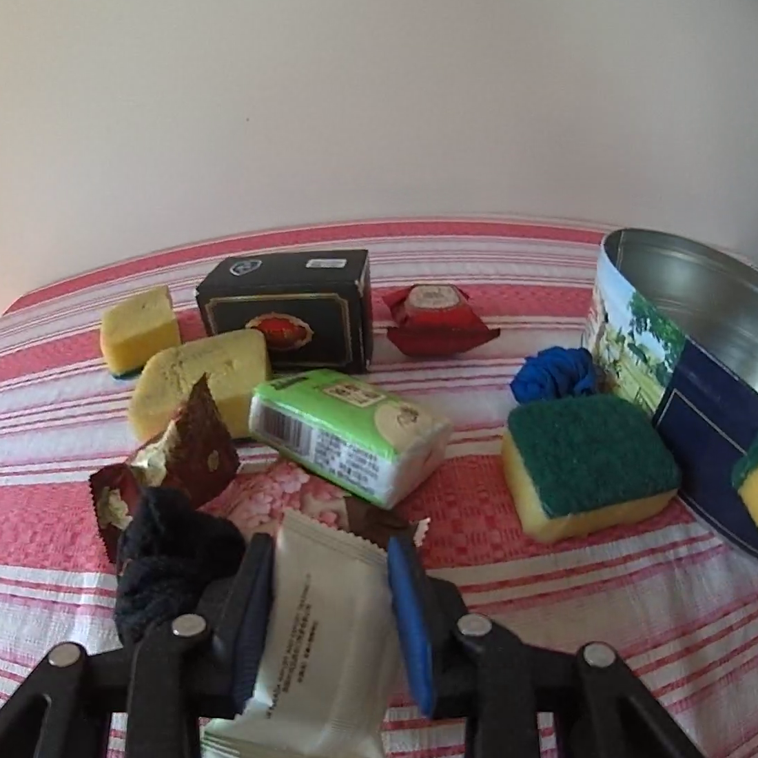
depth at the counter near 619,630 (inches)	4.5
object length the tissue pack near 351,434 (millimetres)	75
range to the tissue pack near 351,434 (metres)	0.143
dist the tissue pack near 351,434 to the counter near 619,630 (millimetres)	122
